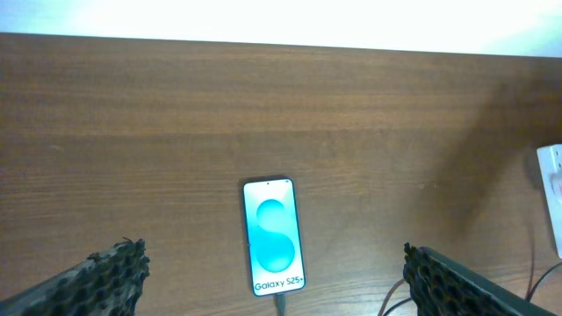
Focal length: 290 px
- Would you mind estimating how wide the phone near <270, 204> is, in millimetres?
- 73 millimetres
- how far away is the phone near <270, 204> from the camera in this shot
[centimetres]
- 41.3 centimetres
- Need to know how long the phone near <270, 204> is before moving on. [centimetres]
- 15.8 centimetres
